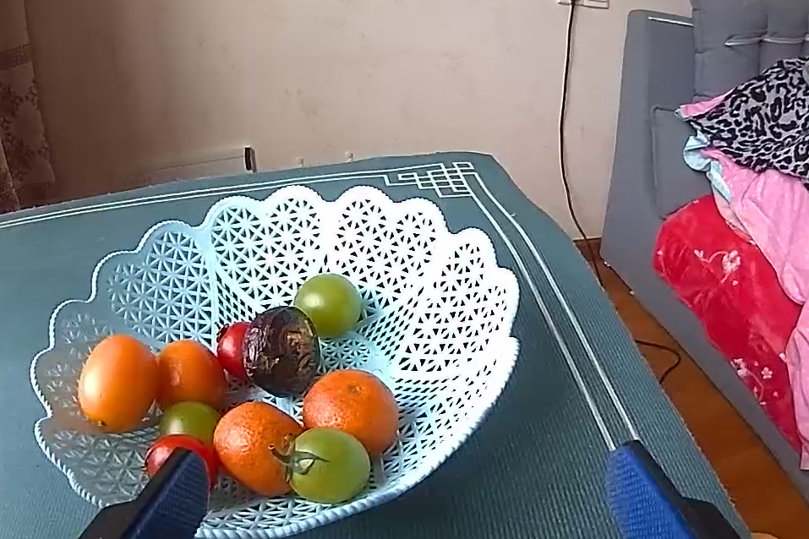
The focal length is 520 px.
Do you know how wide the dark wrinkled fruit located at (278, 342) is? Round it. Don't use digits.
three centimetres
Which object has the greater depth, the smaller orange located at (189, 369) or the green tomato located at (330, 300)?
the green tomato
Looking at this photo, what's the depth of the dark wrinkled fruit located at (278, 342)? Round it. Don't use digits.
twenty-two centimetres
